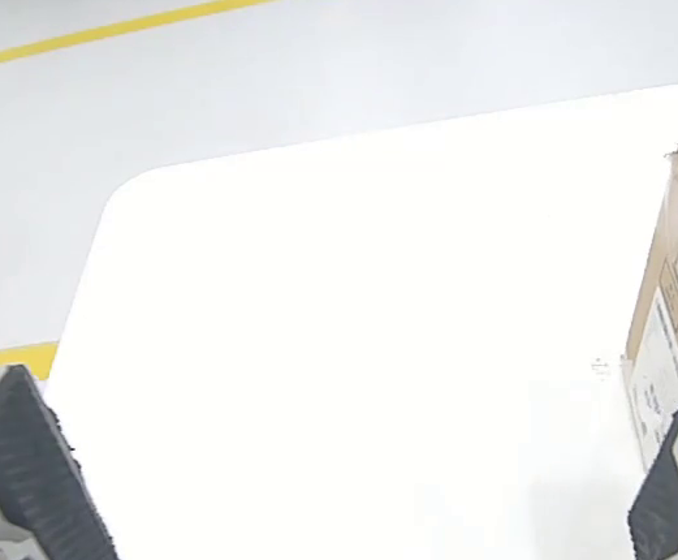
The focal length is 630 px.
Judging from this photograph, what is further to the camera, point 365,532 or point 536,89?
point 536,89

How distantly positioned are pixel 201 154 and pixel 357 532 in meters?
1.486

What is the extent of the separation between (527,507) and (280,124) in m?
1.514

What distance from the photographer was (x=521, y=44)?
5.753ft

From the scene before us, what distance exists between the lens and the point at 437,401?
39.5 cm

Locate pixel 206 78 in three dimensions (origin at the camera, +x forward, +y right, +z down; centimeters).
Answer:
(195.6, -39.1, -58.7)

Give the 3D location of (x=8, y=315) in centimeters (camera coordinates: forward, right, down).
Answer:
(145.1, -76.5, 8.1)

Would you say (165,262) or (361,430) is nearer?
(361,430)

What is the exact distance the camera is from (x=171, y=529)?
1.225ft

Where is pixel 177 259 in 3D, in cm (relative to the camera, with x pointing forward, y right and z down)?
(53.7, -13.6, -1.6)

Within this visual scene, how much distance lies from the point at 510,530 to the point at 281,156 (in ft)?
1.305

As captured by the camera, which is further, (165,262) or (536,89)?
(536,89)

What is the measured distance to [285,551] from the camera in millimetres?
349

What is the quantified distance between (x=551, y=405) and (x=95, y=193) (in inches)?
61.33

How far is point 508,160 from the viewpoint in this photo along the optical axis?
1.750ft

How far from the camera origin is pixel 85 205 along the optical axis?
1.670 metres

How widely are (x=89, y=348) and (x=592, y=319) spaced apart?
1.235 feet

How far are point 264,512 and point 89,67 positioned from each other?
2.109 meters

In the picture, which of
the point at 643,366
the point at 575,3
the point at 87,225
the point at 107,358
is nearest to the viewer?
the point at 643,366

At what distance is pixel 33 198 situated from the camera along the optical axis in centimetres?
173.7

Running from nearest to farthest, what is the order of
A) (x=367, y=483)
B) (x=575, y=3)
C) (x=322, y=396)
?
(x=367, y=483) → (x=322, y=396) → (x=575, y=3)

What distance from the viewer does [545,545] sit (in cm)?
32.1

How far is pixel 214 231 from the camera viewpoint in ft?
1.811
